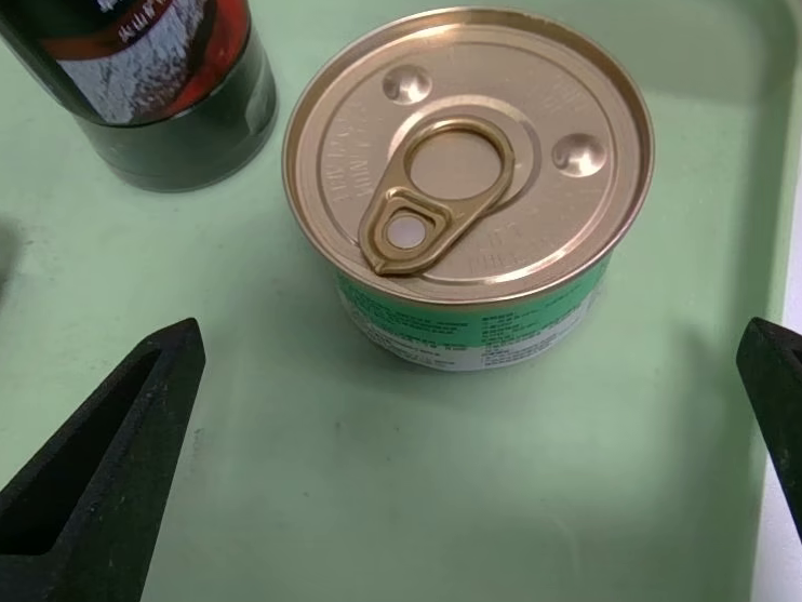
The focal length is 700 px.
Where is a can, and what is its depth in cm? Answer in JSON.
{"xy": [467, 152], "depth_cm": 12.9}
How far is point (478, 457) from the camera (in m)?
0.143
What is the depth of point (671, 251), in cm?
15.7
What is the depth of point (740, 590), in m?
0.125
